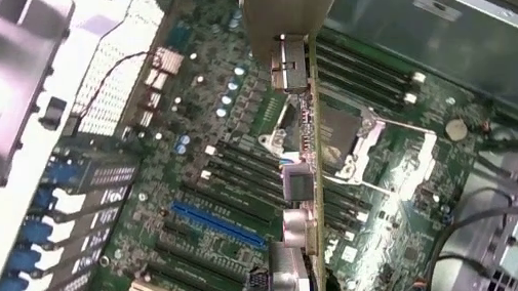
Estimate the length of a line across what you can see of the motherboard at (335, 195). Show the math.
True span: about 29.4 cm
Edges: (135, 137), (443, 227)
Span in pixels = sqrt((443 - 135)^2 + (227 - 137)^2) = 321 px
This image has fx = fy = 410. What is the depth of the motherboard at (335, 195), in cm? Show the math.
Depth = focal length * true span / span in pixels = 410 * 29.4 / 321 = 37.6 cm
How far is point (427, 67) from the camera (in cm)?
36.3
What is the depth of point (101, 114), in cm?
29.6
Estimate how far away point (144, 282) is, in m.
0.368
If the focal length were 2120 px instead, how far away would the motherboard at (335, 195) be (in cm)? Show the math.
Depth = focal length * true span / span in pixels = 2120 * 29.4 / 321 = 194.2 cm
